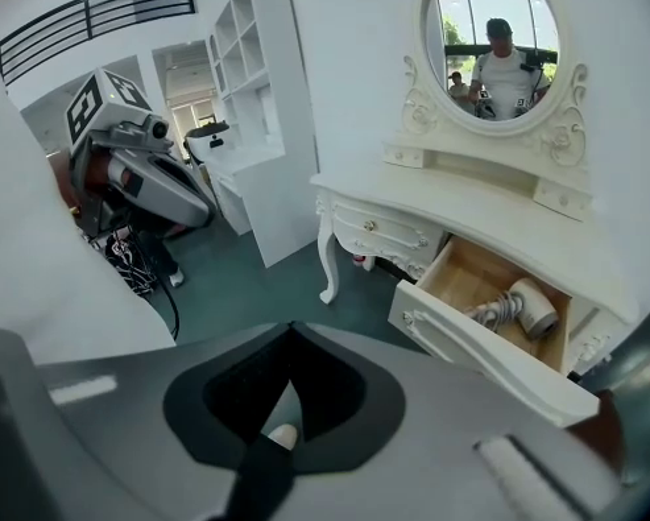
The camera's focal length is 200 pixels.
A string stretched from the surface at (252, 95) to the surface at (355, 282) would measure 1.73 m.
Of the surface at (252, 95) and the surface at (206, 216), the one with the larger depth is the surface at (252, 95).
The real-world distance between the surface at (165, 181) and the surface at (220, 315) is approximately 1.32 m.
